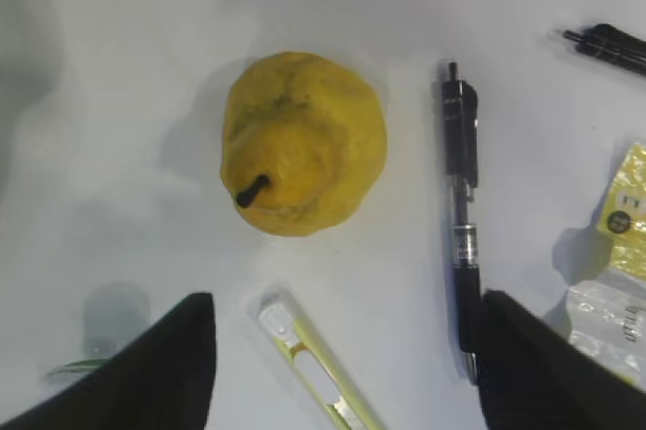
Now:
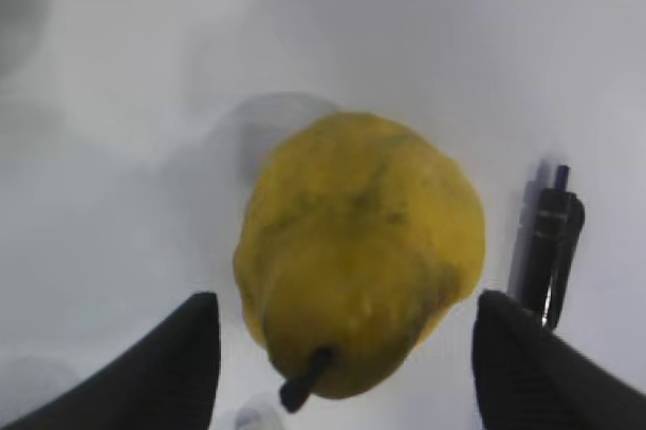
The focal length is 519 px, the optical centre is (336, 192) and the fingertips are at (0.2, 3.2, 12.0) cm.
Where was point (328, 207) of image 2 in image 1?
[261, 111]
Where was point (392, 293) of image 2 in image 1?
[304, 149]
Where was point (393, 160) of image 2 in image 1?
[298, 70]
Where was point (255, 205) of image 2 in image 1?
[224, 132]
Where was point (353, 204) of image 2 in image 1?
[276, 105]
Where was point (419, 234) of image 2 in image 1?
[321, 114]
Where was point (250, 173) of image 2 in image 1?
[221, 118]
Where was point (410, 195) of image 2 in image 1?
[311, 90]
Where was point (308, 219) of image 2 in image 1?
[250, 123]
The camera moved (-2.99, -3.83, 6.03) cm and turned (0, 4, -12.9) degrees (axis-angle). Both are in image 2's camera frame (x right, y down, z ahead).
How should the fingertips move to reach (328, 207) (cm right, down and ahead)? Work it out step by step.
In image 1: (261, 111)
Lens distortion: small
With the camera's turn undone = (261, 111) rotated by (0, -4, 12.9) degrees = (244, 91)
Shift in y = 91 - 207 = -116 px
Pixels from centre = 91 - 192 = -101 px
Depth = (focal length * move down - pixels from centre * move ahead) / shift = (519 * (-3.83) - (-101) * 6.03) / (-116) = (-1987.77 - (-609.03)) / (-116) = -1378.74 / (-116) = 11.9 cm
Right of the camera = (x - centre x) * depth / focal length = (328 - 336) * 11.9 / 519 = -0.2 cm
Down from the camera = (y - centre y) * depth / focal length = (207 - 192) * 11.9 / 519 = 0.3 cm
Offset = (right, down, depth) - fingertips = (-0.2, 0.3, 11.9) - (0.2, 3.2, 12.0) = (-0.4, -2.9, -0.1) cm
Is that point where the fingertips would close? no
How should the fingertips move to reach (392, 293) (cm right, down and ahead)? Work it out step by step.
In image 1: (304, 149)
Lens distortion: small
With the camera's turn undone = (304, 149) rotated by (0, -4, 12.9) degrees = (278, 139)
Shift in y = 139 - 293 = -154 px
Pixels from centre = 139 - 192 = -53 px
Depth = (focal length * move down - pixels from centre * move ahead) / shift = (519 * (-3.83) - (-53) * 6.03) / (-154) = (-1987.77 - (-319.59)) / (-154) = -1668.18 / (-154) = 10.8 cm
Right of the camera = (x - centre x) * depth / focal length = (392 - 336) * 10.8 / 519 = 1.2 cm
Down from the camera = (y - centre y) * depth / focal length = (293 - 192) * 10.8 / 519 = 2.1 cm
Offset = (right, down, depth) - fingertips = (1.2, 2.1, 10.8) - (0.2, 3.2, 12.0) = (1.0, -1.1, -1.2) cm
Is that point where the fingertips would close? maybe
